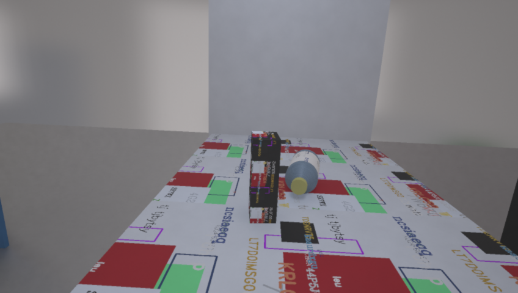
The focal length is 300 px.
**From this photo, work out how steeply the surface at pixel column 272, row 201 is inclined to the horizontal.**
About 90 deg.

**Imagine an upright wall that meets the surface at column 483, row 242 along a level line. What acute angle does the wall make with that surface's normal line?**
About 0 deg.

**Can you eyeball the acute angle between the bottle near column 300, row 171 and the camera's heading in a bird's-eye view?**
About 13 deg.

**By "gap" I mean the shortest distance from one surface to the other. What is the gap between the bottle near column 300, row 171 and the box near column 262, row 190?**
About 4.2 cm.

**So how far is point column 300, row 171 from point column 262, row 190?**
About 13.2 cm.

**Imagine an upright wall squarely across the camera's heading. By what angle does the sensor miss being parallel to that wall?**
About 15 deg.

